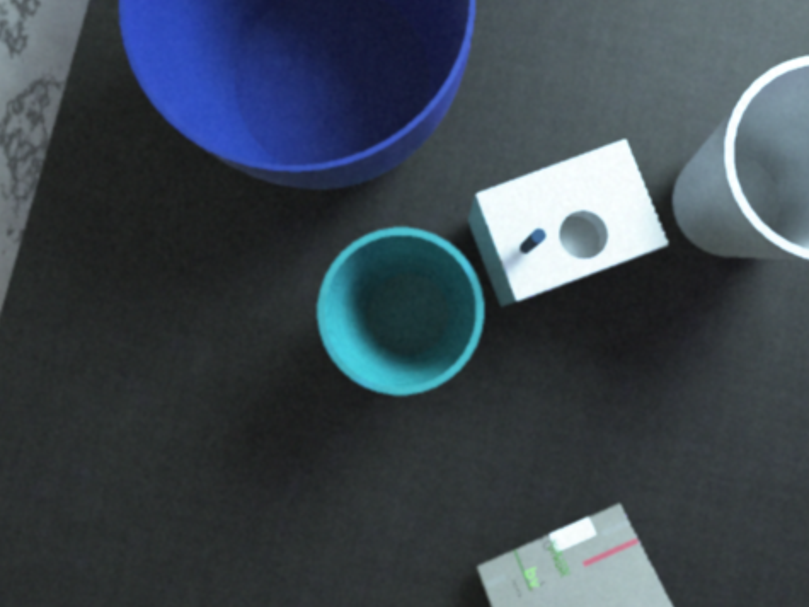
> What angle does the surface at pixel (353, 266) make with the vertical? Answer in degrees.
8°.
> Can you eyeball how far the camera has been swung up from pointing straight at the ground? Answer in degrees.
3°.
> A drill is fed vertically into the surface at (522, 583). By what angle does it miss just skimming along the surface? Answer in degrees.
61°.
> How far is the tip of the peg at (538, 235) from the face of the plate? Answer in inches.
1.6 inches.
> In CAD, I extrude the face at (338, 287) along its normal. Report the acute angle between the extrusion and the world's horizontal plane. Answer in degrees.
8°.
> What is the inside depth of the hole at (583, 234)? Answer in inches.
0.7 inches.
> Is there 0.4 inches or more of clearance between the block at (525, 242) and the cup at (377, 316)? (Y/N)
Y.
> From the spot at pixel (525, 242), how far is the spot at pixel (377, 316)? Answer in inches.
4.6 inches.
